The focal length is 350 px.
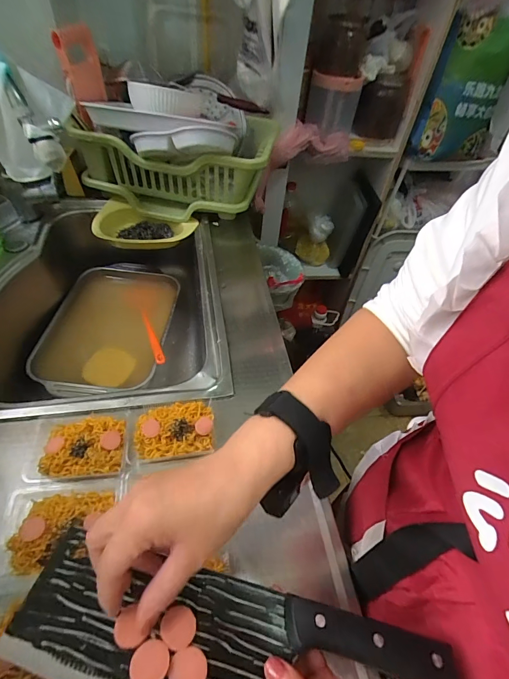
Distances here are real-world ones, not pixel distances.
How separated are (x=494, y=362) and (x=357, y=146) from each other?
3.234 feet

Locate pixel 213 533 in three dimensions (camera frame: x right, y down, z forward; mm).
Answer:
(-25, 119, 217)

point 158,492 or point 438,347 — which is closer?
point 158,492

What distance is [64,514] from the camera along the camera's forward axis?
0.379 m

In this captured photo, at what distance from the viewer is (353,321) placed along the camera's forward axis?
327 millimetres

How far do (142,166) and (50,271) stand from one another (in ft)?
0.997

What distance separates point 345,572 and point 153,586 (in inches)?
11.31

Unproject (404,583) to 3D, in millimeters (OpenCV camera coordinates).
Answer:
(129, 211, 306)

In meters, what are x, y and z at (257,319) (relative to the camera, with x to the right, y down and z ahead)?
(0.012, -0.081, 1.437)

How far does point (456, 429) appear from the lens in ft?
0.729

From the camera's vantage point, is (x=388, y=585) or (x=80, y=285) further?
(x=80, y=285)

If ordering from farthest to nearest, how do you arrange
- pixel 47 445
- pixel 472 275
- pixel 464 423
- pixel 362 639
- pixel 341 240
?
pixel 341 240, pixel 47 445, pixel 362 639, pixel 464 423, pixel 472 275

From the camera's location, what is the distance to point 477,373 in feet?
0.689

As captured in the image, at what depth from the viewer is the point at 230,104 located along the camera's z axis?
802 mm

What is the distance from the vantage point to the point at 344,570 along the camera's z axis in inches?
16.41

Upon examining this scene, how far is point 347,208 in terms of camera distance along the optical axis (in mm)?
1292

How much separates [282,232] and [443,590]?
43.64 inches

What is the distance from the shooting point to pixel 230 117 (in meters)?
0.873

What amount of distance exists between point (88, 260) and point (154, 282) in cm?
16.4

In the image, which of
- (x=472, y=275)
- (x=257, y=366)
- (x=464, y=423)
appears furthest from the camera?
(x=257, y=366)

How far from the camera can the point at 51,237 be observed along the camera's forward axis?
2.589ft

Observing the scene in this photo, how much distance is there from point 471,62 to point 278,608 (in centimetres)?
117.9

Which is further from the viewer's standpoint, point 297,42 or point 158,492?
point 297,42
